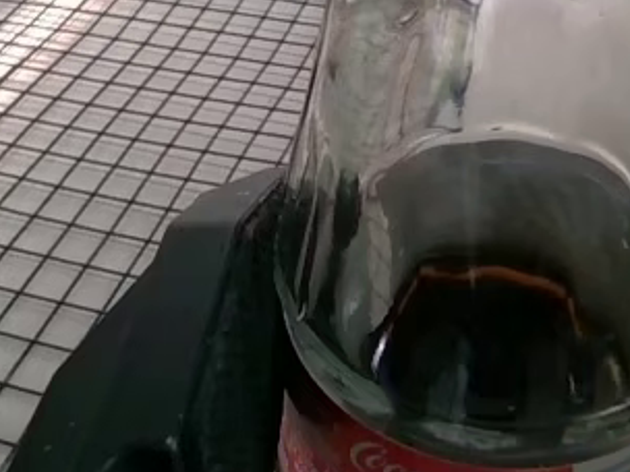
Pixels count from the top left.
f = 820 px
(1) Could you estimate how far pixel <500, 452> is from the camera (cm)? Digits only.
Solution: 7.0
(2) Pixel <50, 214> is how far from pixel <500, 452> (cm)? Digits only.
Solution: 19.4
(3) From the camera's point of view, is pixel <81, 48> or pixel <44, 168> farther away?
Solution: pixel <81, 48>
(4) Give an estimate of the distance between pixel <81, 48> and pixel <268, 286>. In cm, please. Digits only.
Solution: 24.1
